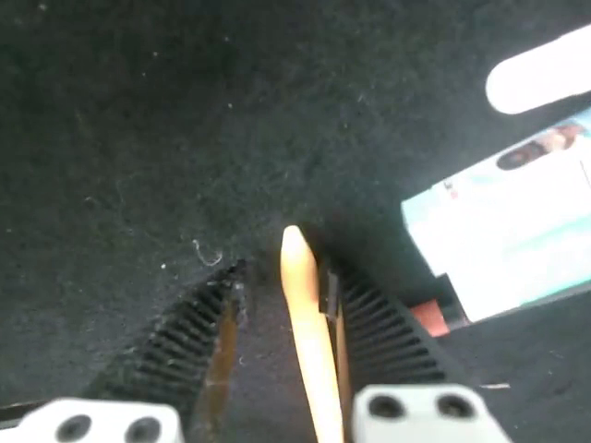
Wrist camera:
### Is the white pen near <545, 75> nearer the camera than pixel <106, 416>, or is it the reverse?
pixel <106, 416>

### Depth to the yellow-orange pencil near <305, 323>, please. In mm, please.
roughly 128 mm

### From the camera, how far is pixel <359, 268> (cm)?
roughly 12.2 cm

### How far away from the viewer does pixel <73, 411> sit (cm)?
roughly 7.4 cm

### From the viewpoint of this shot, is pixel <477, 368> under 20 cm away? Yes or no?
yes

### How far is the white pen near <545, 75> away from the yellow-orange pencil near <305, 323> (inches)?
roughly 3.6 in

